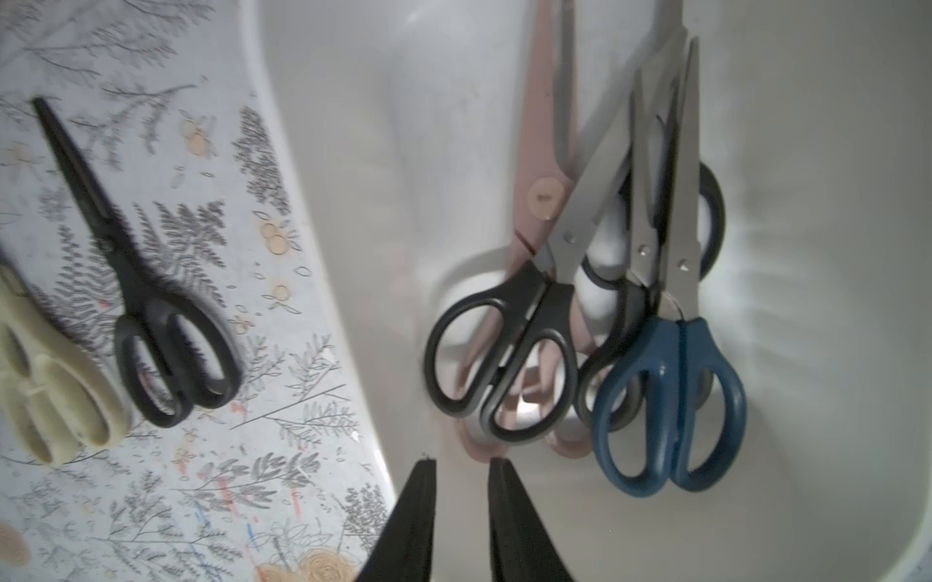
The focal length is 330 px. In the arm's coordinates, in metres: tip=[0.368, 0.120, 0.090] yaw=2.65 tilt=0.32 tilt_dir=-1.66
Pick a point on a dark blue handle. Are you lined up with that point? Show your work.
Dark blue handle: pixel (652, 356)
Where the gripper would land: (478, 390)
Gap right in the picture ≈ 0.070 m
Gap up in the picture ≈ 0.020 m
Picture right, in the arm's axes = (cos(yaw), sin(yaw)) = (cos(2.65), sin(2.65)) = (-0.882, 0.472)
Picture up, in the arm's axes = (-sin(yaw), cos(yaw)) = (-0.472, -0.882)
Move = gap right × picture right + gap up × picture up = 0.070 × (-0.882, 0.472) + 0.020 × (-0.472, -0.882) = (-0.071, 0.015) m
New position = tip + move = (0.368, 0.120) + (-0.071, 0.015) = (0.297, 0.135) m
Length of the move = √((-0.071)² + 0.015²) = 0.073 m
Lined up (within 0.02 m)? 0.073 ≥ 0.02, so no
